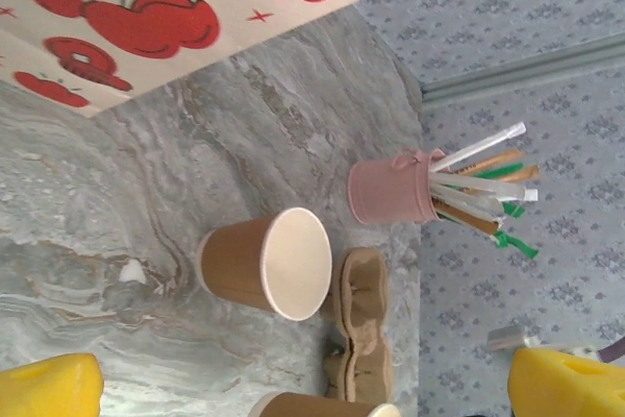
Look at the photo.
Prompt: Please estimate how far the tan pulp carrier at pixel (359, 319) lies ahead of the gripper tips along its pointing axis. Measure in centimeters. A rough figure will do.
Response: 33 centimeters or so.

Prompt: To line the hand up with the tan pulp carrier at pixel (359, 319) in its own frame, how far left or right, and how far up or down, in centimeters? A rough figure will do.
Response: Move the gripper 7 centimeters right and 25 centimeters down.

